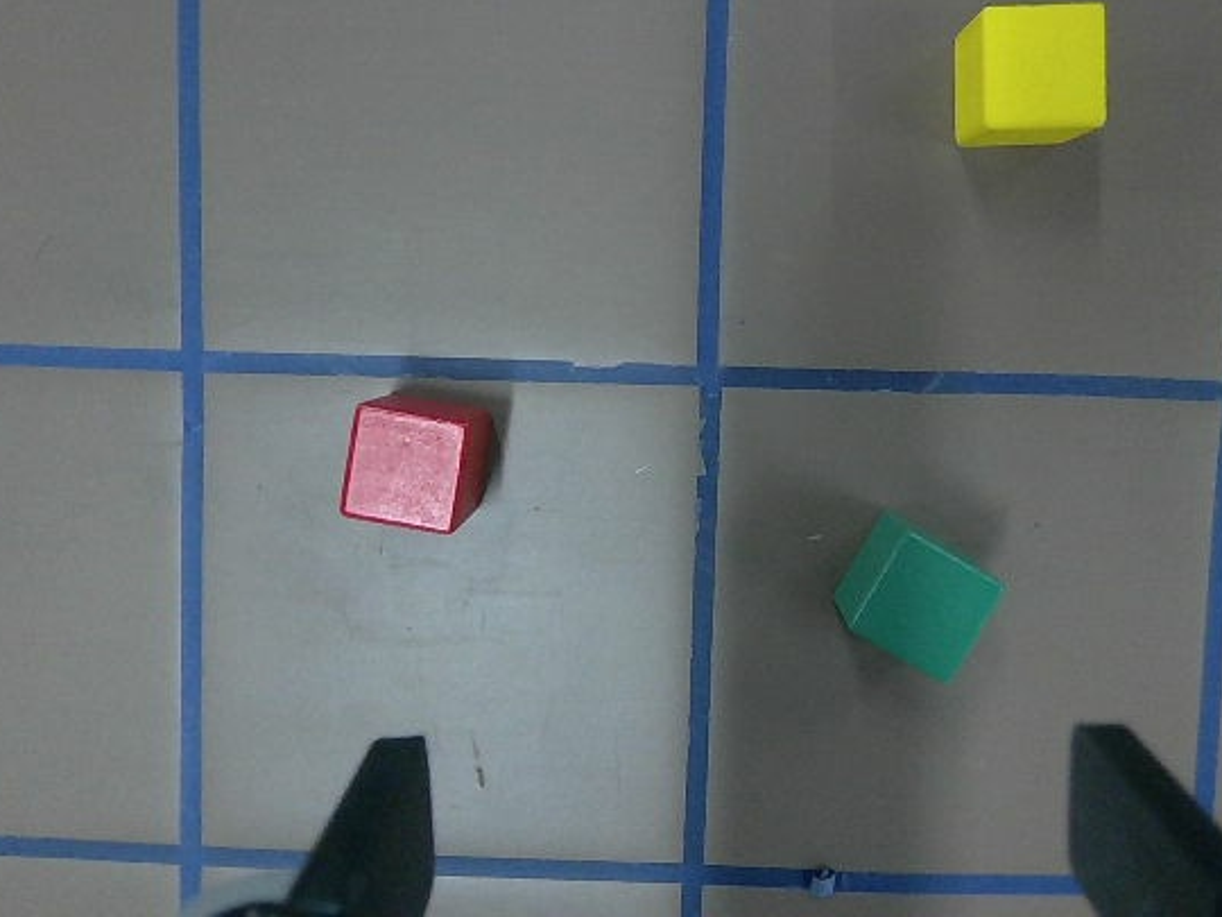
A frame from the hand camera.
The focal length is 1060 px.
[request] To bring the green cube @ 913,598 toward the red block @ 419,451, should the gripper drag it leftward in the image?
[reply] yes
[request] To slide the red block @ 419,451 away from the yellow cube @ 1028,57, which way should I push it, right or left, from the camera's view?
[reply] left
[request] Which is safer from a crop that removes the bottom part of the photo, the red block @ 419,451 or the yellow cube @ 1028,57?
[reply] the yellow cube
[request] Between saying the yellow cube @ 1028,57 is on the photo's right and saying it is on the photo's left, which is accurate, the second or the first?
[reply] the first
